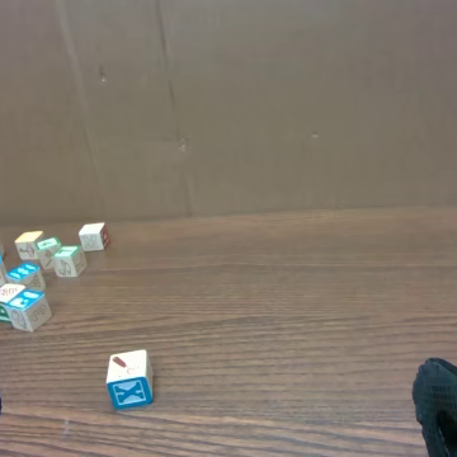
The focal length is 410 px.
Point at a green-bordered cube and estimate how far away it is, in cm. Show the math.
Position in the image: (67, 259)
Endpoints: (53, 261), (85, 261)
Size in pixels = 85 - 53 = 32 px
Real size ≈ 3.9 cm
Depth = focal length * real size / size in pixels = 410 * 3.9 / 32 = 50.0 cm
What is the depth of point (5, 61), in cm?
60.3
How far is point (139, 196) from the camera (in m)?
0.659
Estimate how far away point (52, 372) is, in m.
0.372
